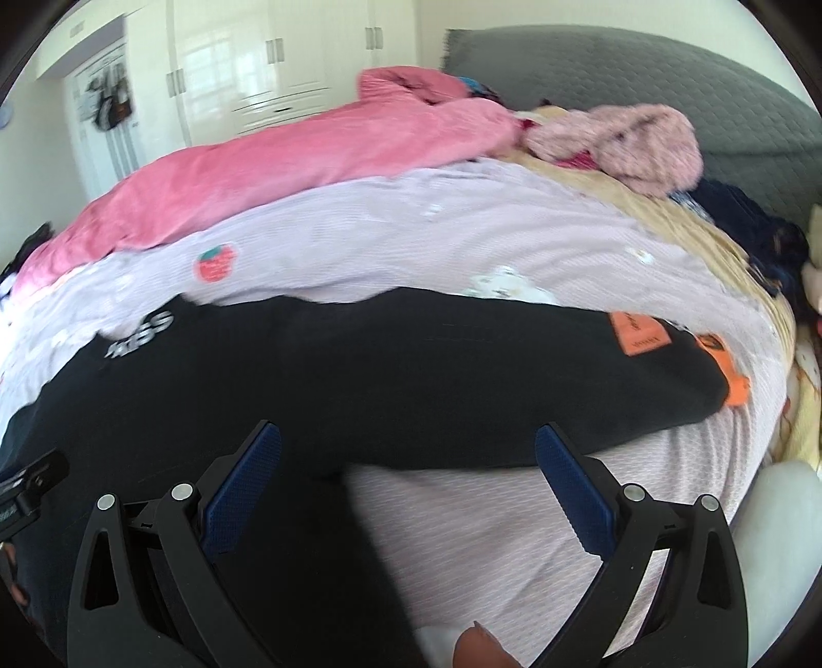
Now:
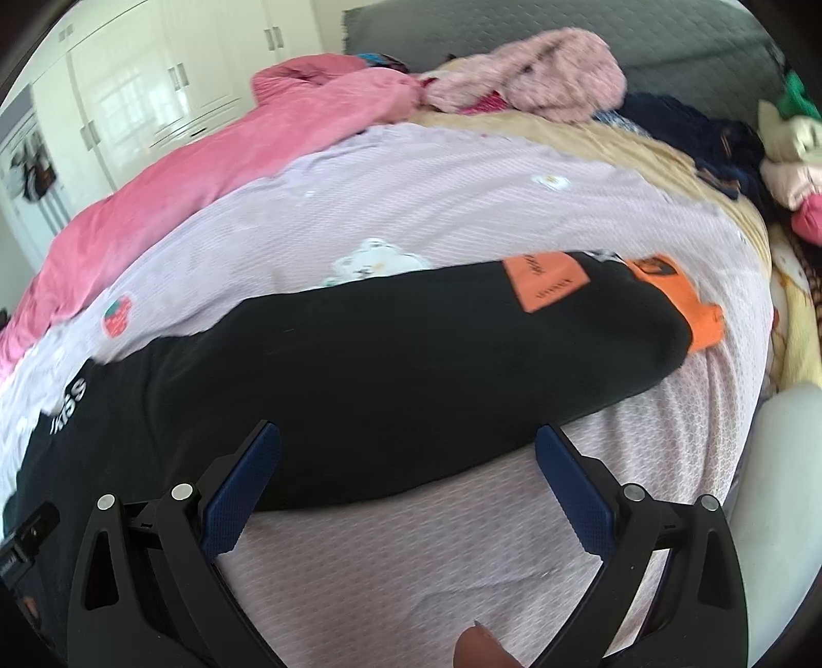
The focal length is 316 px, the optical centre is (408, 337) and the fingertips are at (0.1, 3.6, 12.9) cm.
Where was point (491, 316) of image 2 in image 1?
[603, 351]
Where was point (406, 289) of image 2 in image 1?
[542, 316]
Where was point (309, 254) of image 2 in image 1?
[446, 263]
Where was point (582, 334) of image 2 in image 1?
[662, 377]
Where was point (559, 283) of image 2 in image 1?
[650, 339]
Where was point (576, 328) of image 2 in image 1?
[658, 372]
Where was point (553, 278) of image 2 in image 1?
[645, 334]
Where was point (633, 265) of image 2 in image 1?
[697, 337]
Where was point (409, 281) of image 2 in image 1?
[544, 311]
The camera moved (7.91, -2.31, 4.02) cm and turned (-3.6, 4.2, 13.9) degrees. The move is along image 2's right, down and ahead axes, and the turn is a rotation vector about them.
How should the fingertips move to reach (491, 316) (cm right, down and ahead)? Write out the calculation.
Same point in image 1: (603, 351)
Lens distortion: too large to triangulate
Depth ≈ 16.5 cm
Right of the camera = (x - centre x) * depth / focal length = (491 - 408) * 16.5 / 316 = 4.3 cm
Down from the camera = (y - centre y) * depth / focal length = (316 - 337) * 16.5 / 316 = -1.1 cm
Offset = (right, down, depth) - fingertips = (4.3, -1.1, 16.5) - (0.1, 3.6, 12.9) = (4.2, -4.7, 3.6) cm
Is that point where the fingertips would close? no
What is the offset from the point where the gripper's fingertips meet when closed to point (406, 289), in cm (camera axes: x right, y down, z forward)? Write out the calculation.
Same point in image 1: (542, 316)
Lens distortion: too large to triangulate
Depth ≈ 19.0 cm
Right of the camera = (x - centre x) * depth / focal length = (406 - 408) * 19.0 / 316 = -0.1 cm
Down from the camera = (y - centre y) * depth / focal length = (289 - 337) * 19.0 / 316 = -2.9 cm
Offset = (right, down, depth) - fingertips = (-0.1, -2.9, 19.0) - (0.1, 3.6, 12.9) = (-0.2, -6.5, 6.1) cm
Is that point where the fingertips would close? no
